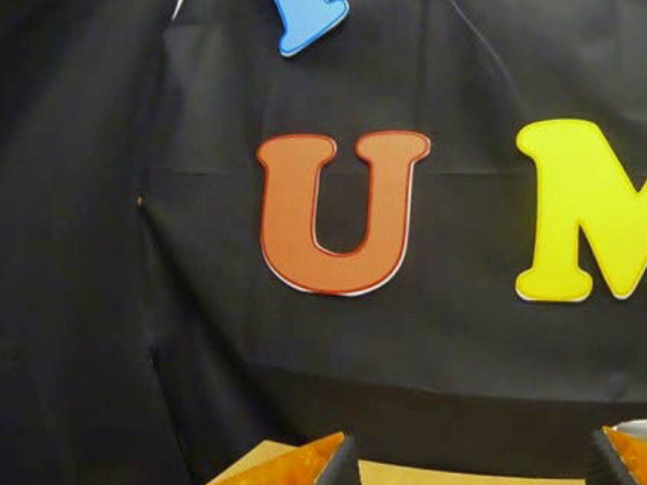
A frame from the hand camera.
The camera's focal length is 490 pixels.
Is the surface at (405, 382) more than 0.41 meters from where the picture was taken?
Yes
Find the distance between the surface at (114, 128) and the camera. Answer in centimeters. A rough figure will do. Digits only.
95
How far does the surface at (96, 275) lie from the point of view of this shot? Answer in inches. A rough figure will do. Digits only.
36
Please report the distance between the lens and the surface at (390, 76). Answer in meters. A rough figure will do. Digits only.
0.79
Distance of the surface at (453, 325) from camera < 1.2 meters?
Yes
